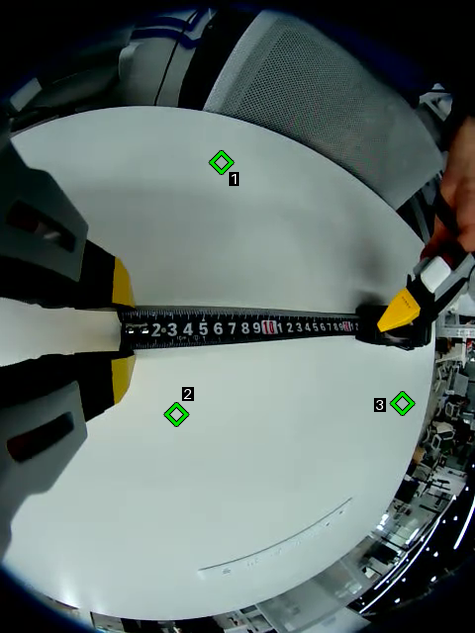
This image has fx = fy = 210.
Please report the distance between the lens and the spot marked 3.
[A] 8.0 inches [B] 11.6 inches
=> B
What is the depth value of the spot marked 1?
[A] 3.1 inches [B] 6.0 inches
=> B
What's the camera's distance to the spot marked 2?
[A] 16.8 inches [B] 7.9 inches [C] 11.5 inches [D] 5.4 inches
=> D
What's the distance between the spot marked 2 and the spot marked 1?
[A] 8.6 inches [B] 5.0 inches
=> A
